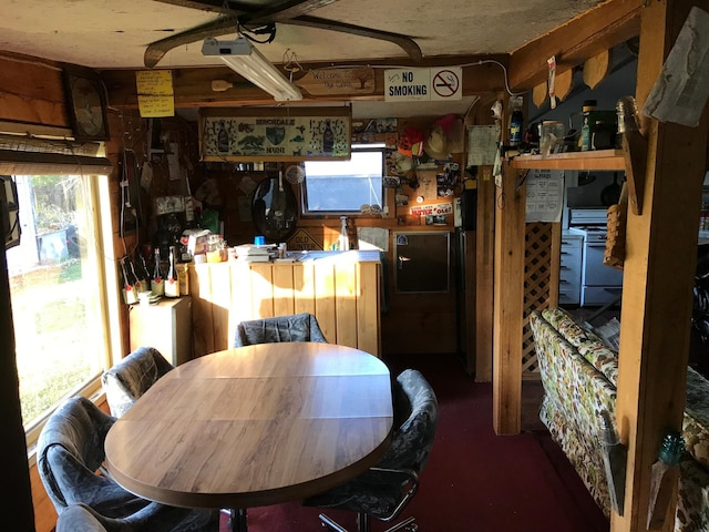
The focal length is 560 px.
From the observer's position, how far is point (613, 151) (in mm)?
1805

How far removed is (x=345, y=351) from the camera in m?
2.92

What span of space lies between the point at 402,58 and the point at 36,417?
266 centimetres

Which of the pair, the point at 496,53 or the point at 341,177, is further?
the point at 341,177

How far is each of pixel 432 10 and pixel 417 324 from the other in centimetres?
338

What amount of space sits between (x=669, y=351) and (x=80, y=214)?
3020 millimetres

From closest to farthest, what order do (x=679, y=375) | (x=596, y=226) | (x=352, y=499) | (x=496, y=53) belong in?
(x=679, y=375), (x=352, y=499), (x=496, y=53), (x=596, y=226)

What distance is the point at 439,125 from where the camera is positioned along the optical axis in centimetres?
470

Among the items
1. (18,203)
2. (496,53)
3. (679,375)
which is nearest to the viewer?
(679,375)

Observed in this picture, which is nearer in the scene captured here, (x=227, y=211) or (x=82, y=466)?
(x=82, y=466)

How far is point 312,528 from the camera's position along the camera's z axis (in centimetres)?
273

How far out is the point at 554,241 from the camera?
3.83 metres

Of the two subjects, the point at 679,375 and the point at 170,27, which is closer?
the point at 679,375

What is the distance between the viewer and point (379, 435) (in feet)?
6.51

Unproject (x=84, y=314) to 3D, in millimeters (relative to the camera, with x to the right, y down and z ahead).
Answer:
(-1620, 289, 3354)

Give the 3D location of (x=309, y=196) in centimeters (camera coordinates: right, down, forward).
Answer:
(-41, -63, 512)

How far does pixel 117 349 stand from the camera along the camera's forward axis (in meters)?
3.56

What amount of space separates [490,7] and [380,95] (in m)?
1.13

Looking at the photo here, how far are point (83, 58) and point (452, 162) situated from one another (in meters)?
3.04

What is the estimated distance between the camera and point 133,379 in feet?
8.53

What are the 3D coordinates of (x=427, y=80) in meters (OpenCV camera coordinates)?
(0.40, -1.01, 3.05)

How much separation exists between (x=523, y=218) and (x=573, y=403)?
3.85 ft

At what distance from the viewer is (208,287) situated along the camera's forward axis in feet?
12.8
